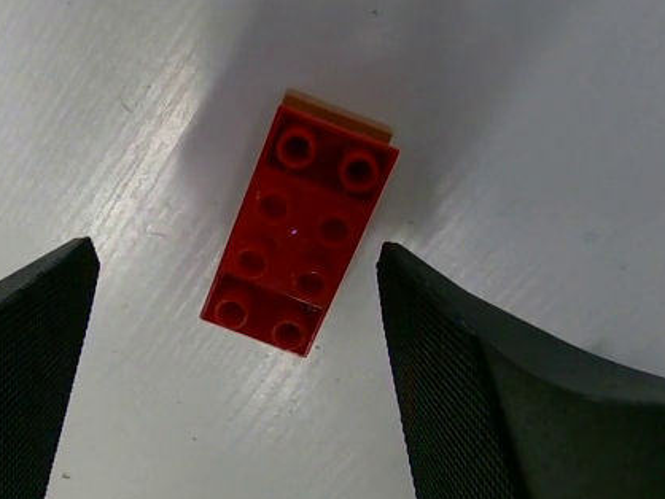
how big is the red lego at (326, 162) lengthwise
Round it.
7 centimetres.
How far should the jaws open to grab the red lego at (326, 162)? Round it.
3 centimetres.
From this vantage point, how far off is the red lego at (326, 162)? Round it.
15 centimetres.
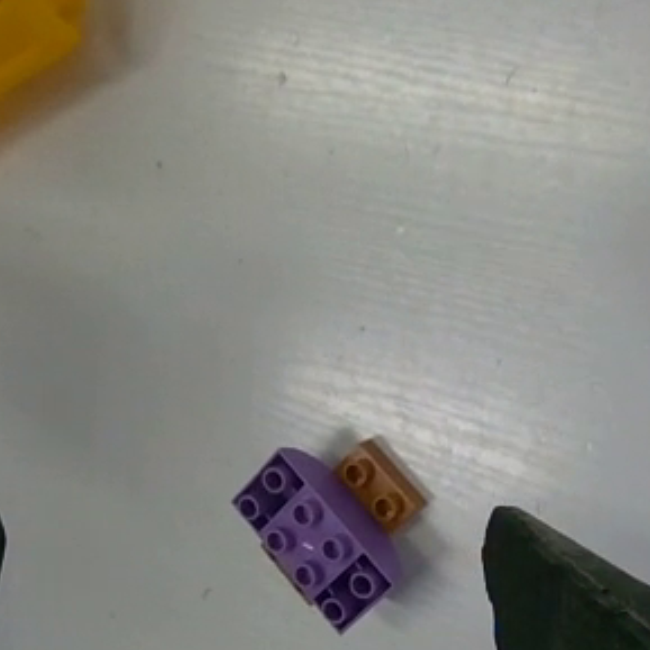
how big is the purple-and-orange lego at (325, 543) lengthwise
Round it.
6 centimetres.
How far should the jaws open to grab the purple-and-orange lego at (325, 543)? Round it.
4 centimetres.
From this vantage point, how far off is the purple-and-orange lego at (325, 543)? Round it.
31 centimetres.
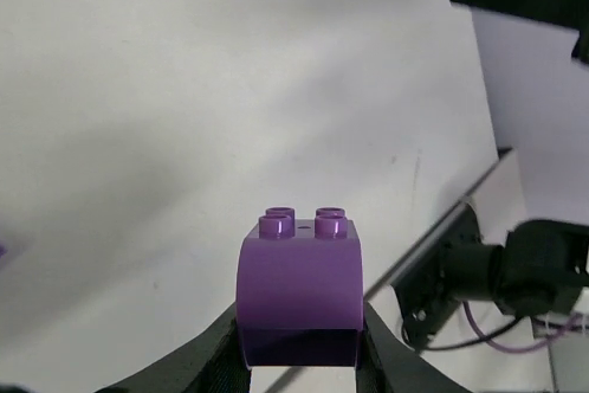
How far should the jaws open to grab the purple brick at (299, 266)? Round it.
3 centimetres.
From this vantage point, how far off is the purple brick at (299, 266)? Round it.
11 centimetres.
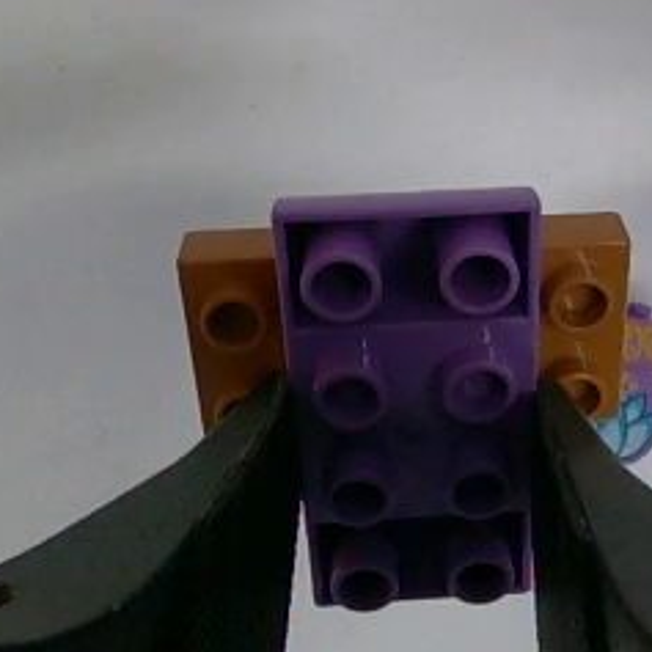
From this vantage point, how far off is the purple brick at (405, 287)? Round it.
13 centimetres.
